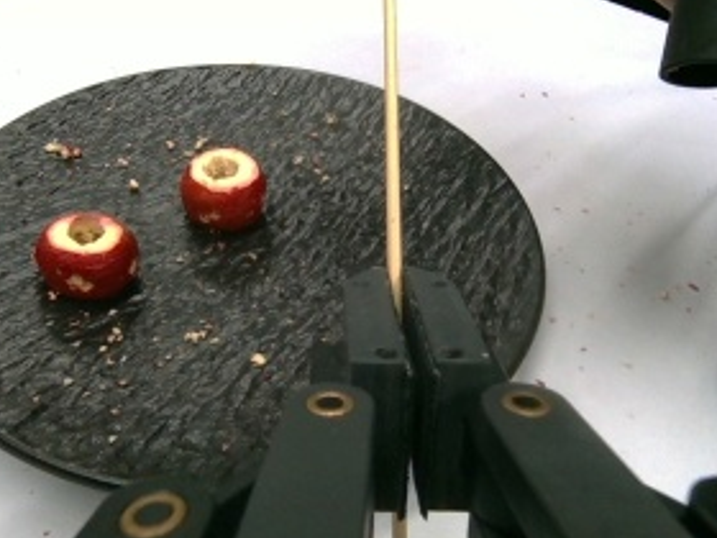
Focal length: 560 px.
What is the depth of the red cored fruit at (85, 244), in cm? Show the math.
Physical size ≈ 2.7 cm
Edges: (85, 213), (85, 298)
Apparent size = 298 − 213 = 85 px
Distance from the camera = focal length × physical size ÷ apparent size = 560 × 2.7 ÷ 85 = 17.8 cm
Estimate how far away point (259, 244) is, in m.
0.202
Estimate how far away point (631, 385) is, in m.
0.186
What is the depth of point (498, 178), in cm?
22.1
